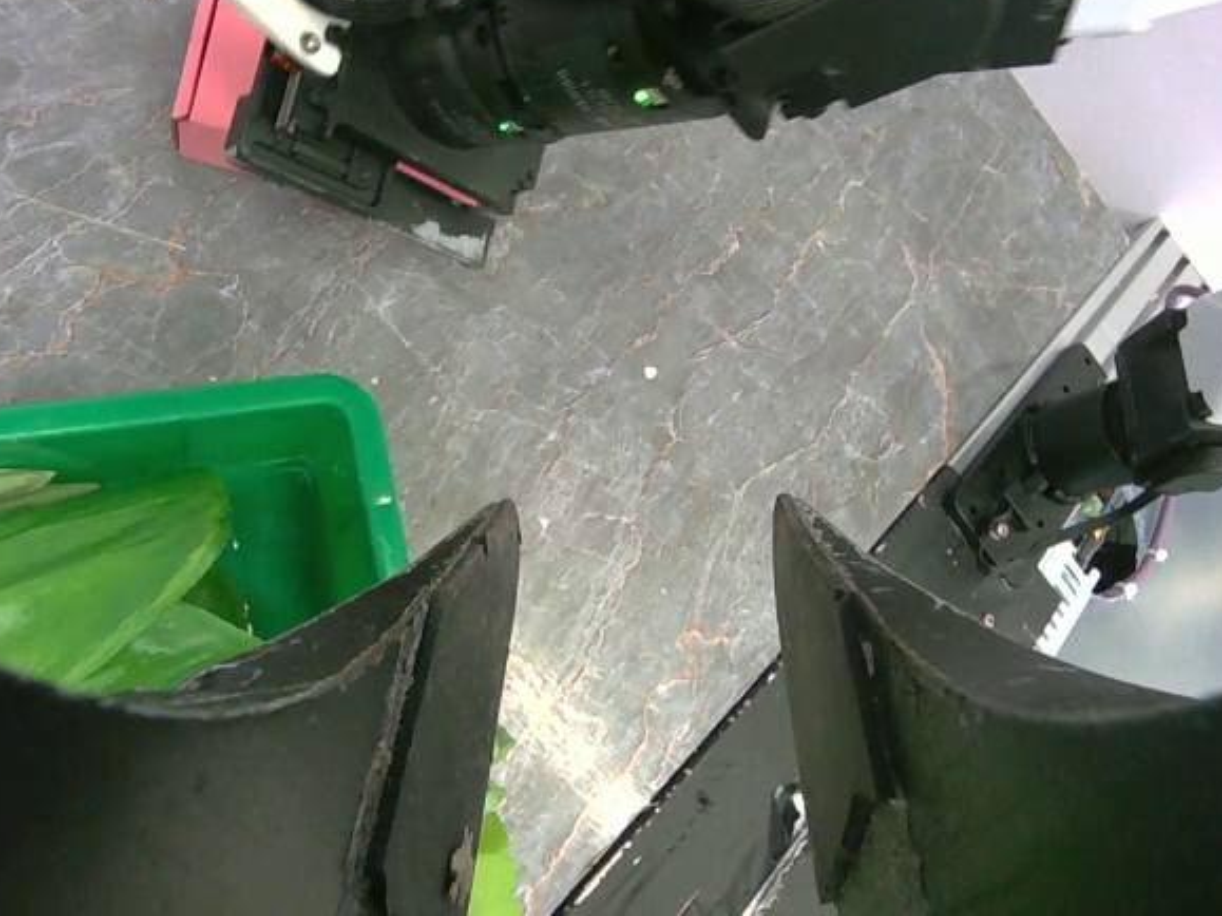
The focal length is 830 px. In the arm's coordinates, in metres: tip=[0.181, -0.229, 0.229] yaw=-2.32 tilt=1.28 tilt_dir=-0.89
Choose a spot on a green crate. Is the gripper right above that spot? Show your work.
Green crate: at (296, 446)
Spot straight below the gripper: (413, 640)
Error right in the image ≈ -0.055 m
Error up in the image ≈ 0.068 m
Image right, in the arm's axes = (cos(yaw), sin(yaw)) = (cos(-2.32), sin(-2.32)) = (-0.681, -0.732)
Image up, in the arm's axes = (-sin(yaw), cos(yaw)) = (0.732, -0.681)
Move = error right × image right + error up × image up = -0.055 × (-0.681, -0.732) + 0.068 × (0.732, -0.681) = (0.087, -0.006) m
Goal = tip + move = (0.181, -0.229) + (0.087, -0.006) = (0.268, -0.235) m
Length of the move = √(0.087² + (-0.006)²) = 0.087 m
Lined up (within 0.02 m)? 0.087 ≥ 0.02, so no
